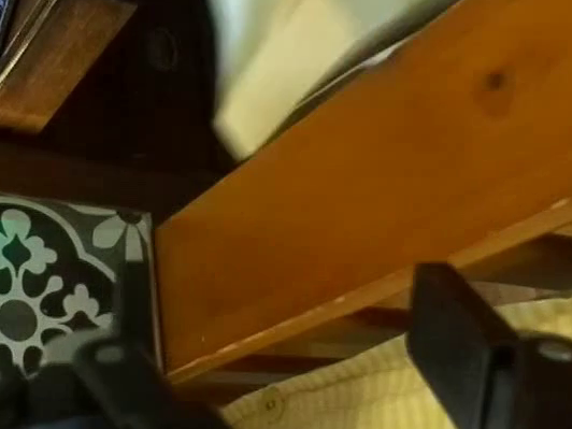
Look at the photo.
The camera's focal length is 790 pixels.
Which is closest to the camera between the surface at (173, 347) and the surface at (500, 119)? Use a full sentence.
Between the surface at (500, 119) and the surface at (173, 347), the nearer to the camera turns out to be the surface at (500, 119).
Which is closest to the camera between the surface at (539, 302) and the surface at (435, 74)? Use a full sentence.
Between the surface at (435, 74) and the surface at (539, 302), the nearer to the camera turns out to be the surface at (435, 74).
Which is closest to the camera between the surface at (424, 279) and the surface at (53, 29)? Use a full sentence.
Between the surface at (53, 29) and the surface at (424, 279), the nearer to the camera turns out to be the surface at (424, 279).
In three-dimensional space, how far apart are the surface at (539, 302) and the surface at (173, 347)? (Unit: centimeters) Use a full sentence.
The distance from the surface at (539, 302) to the surface at (173, 347) is 13.7 centimeters.
